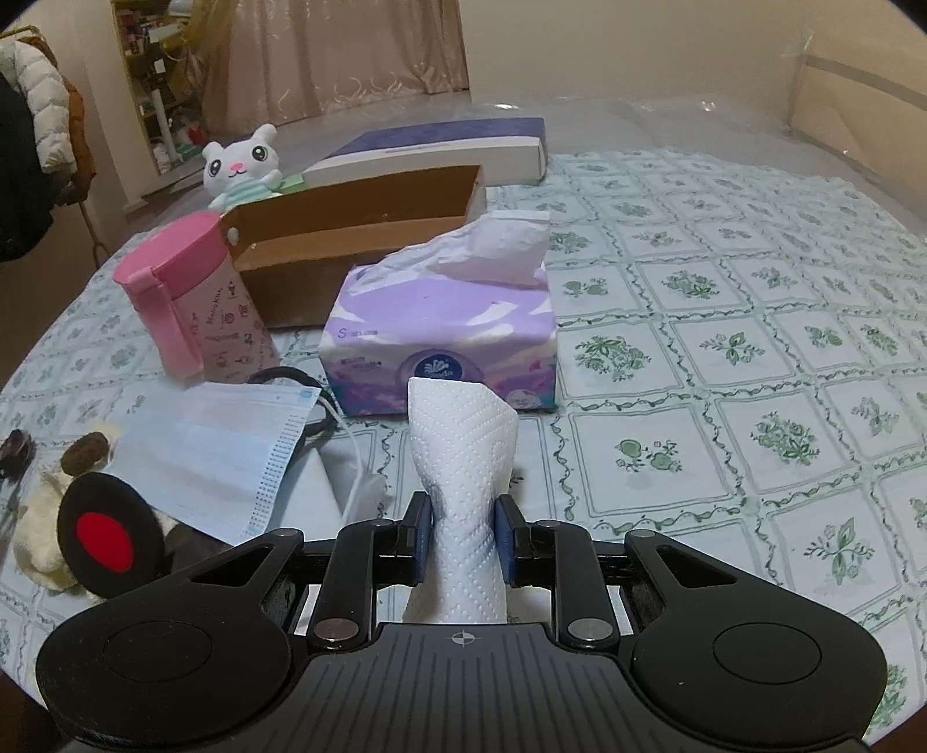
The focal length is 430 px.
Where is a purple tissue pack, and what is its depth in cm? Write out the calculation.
Position in the image: (441, 325)
Edges: (328, 317), (553, 309)
Size in the image = sqrt((553 - 328)^2 + (317 - 309)^2) = 225 px
Real size ≈ 13.1 cm
Distance = focal length * real size / size in the image = 430 * 13.1 / 225 = 25.0 cm
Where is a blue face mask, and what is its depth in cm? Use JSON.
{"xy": [215, 452], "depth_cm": 21.2}
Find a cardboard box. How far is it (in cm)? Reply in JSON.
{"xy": [348, 232], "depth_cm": 49.0}
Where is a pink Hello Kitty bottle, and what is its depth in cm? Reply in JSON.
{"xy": [197, 296], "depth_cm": 24.4}
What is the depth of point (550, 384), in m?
0.241
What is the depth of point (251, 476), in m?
0.198
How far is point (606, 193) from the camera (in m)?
0.491
